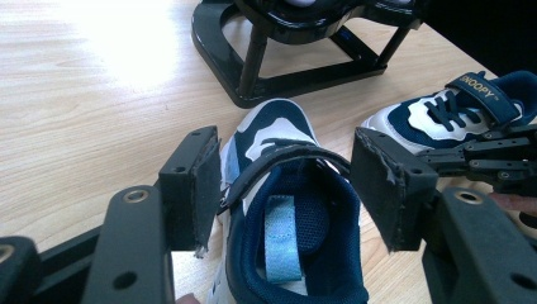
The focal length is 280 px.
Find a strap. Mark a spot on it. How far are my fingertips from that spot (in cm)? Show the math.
Where the fingertips would meet: pixel (280, 140), depth ≈ 10.8 cm
Strap: pixel (497, 104), depth ≈ 27.9 cm
Forward = object depth - fingertip depth = 27.9 - 10.8 = 17.1 cm
Right of the fingertips ≈ 22.9 cm
Down from the fingertips ≈ -4.4 cm
Distance = √(forward² + right² + down²) = √(17.1² + 22.9² + (-4.4)²) = 28.9 cm
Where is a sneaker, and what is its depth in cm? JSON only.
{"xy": [441, 119], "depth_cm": 28.8}
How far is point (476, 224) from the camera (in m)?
0.06
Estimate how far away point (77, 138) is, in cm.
23.2
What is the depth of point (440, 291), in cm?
6.7
